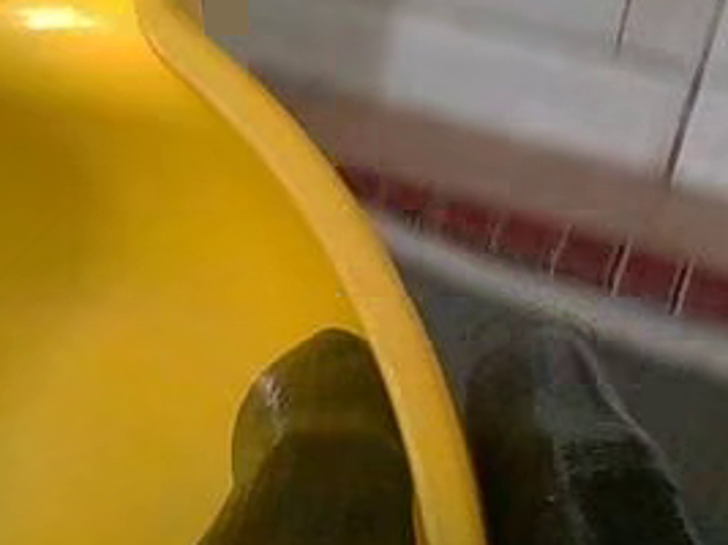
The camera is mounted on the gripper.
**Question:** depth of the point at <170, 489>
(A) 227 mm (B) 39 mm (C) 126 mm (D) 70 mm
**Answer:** (C)

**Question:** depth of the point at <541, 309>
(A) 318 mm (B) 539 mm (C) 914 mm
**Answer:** (A)

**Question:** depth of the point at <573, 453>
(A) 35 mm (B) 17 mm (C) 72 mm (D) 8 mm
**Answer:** (C)

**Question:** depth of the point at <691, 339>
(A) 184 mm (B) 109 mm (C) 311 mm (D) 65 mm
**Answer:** (C)

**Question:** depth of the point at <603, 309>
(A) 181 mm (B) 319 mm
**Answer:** (B)

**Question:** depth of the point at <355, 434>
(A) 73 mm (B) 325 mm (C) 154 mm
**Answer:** (A)

